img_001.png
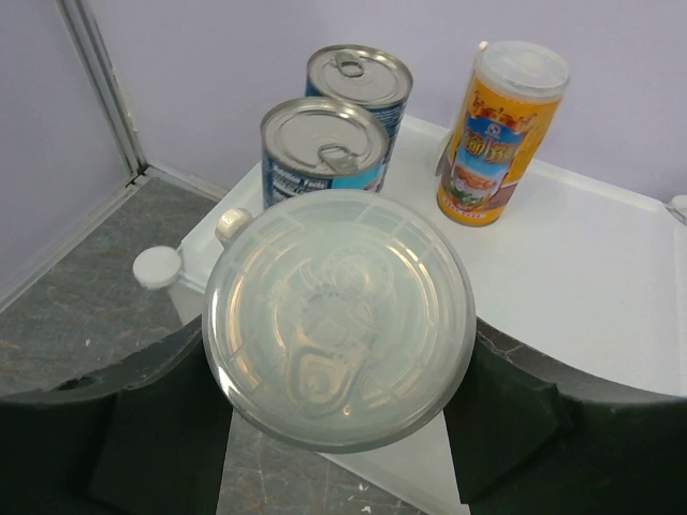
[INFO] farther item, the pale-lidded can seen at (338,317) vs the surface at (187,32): the surface at (187,32)
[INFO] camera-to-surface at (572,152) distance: 0.466 m
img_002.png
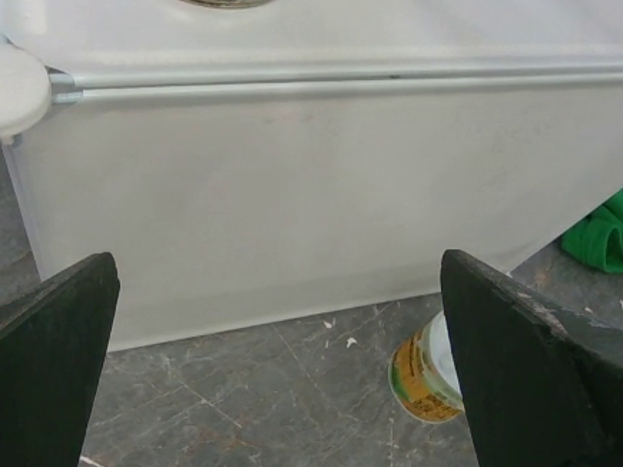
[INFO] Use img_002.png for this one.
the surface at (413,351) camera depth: 0.459 m
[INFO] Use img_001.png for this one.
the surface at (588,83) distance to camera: 0.411 m
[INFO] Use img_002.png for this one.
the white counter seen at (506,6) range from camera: 0.282 m
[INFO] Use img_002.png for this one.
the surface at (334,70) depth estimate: 0.220 m
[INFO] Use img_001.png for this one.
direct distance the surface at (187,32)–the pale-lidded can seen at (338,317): 0.624 m
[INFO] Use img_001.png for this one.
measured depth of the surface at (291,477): 0.519 m
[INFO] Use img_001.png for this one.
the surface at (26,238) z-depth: 0.703 m
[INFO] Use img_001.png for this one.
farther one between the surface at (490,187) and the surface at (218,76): the surface at (218,76)
